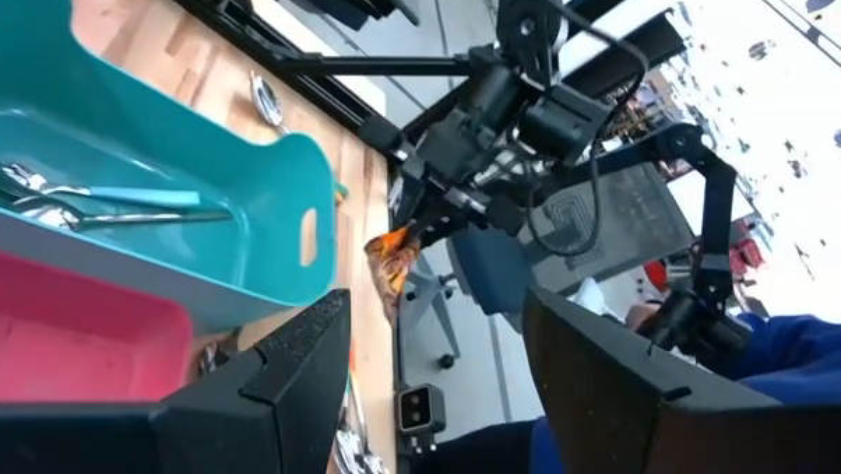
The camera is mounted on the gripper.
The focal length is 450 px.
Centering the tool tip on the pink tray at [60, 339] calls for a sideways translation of 24.4 cm left.
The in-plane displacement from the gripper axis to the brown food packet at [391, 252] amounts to 1.7 cm left and 12.2 cm down.
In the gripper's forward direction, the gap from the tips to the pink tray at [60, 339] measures 16.7 cm.
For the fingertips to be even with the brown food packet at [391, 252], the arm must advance 31.9 cm.
